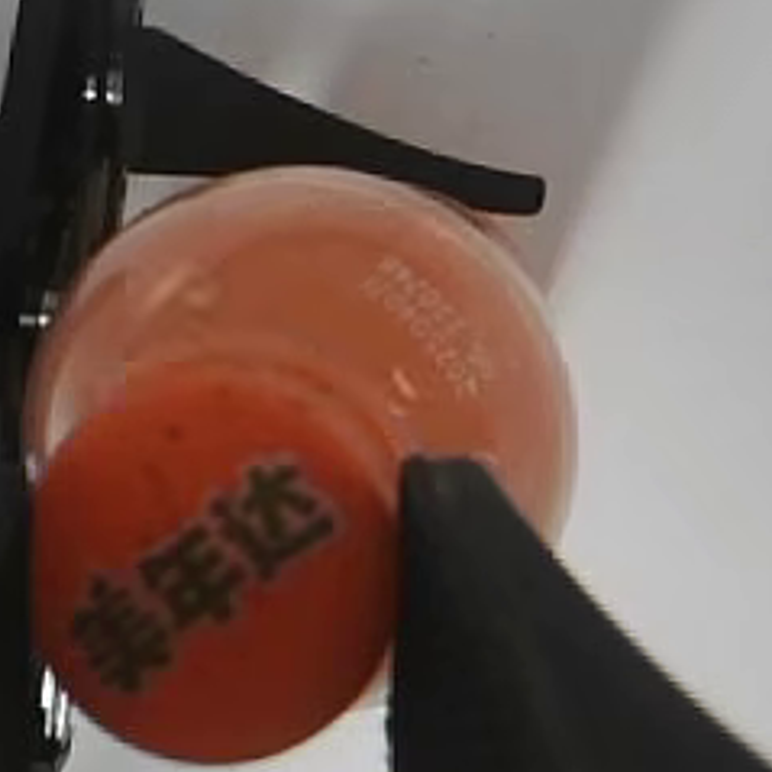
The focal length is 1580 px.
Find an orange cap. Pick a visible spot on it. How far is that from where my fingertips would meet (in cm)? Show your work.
Where the fingertips would meet: at (222, 582), depth ≈ 12.1 cm
Orange cap: at (211, 511), depth ≈ 11.5 cm
Forward = object depth − fingertip depth = 11.5 − 12.1 = -0.6 cm
Right of the fingertips ≈ -0.1 cm
Down from the fingertips ≈ -0.6 cm
Straight-line distance = √(forward² + right² + down²) = √((-0.6)² + (-0.1)² + (-0.6)²) = 0.9 cm
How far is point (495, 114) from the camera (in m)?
0.35
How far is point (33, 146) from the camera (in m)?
0.25
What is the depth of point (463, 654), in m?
0.09
